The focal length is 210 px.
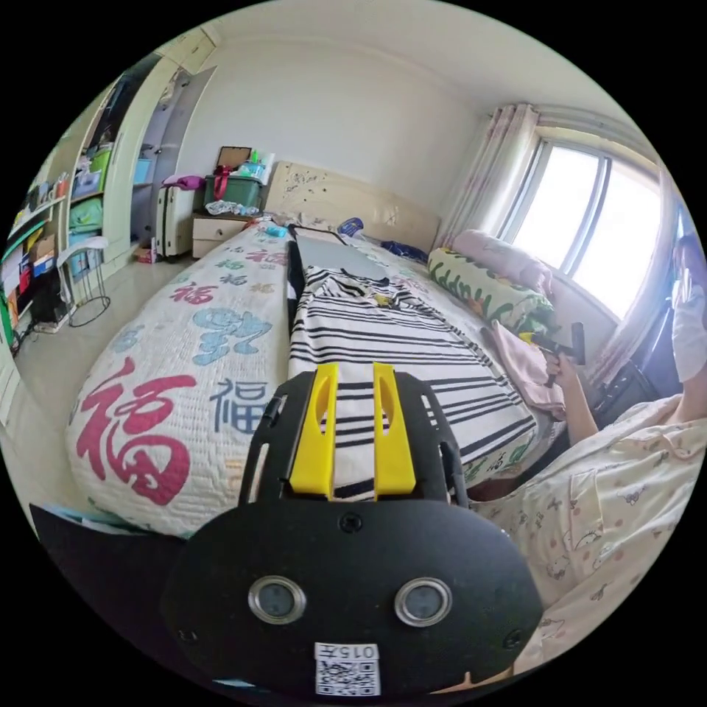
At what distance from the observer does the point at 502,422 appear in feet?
1.645

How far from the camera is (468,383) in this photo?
1.924 ft

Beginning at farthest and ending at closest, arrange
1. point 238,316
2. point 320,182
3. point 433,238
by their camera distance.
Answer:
point 433,238, point 320,182, point 238,316

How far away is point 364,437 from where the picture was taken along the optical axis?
0.345 m

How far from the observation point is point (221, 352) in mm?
402

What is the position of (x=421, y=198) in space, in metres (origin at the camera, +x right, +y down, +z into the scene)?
(1.024, -2.530, 2.539)

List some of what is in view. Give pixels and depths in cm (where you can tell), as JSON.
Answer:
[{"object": "striped shirt", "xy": [390, 332], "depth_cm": 65.7}, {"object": "bed", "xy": [146, 383]}]

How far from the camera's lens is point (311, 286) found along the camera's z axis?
722mm

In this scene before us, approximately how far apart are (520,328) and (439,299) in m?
0.626

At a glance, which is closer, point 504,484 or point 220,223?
point 504,484

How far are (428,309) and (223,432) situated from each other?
921 millimetres

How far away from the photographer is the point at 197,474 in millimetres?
219

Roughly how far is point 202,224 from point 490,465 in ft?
9.785

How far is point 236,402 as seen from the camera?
1.069 ft

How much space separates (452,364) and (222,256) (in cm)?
115.7

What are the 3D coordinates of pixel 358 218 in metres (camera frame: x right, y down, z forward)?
(0.034, -2.035, 2.547)

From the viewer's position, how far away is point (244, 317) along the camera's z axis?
0.520 meters

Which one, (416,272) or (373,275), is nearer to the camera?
(373,275)
